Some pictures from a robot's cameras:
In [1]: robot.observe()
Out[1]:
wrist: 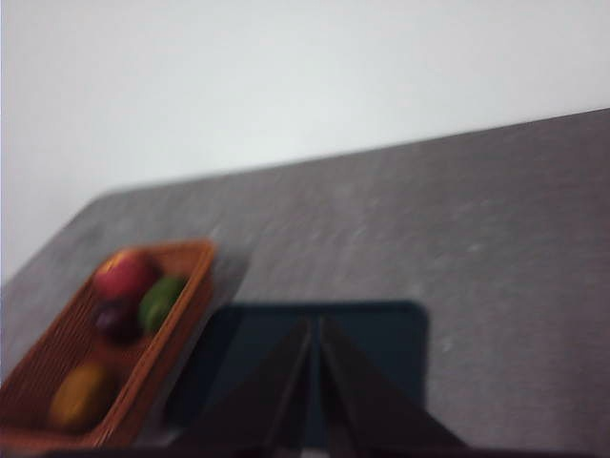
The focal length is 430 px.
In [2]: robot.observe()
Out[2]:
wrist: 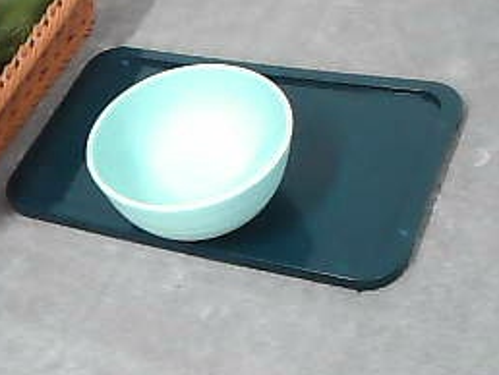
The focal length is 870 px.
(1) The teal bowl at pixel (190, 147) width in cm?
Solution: 12.0 centimeters
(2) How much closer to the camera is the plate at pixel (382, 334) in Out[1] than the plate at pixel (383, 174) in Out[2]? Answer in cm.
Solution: 7.7 centimeters
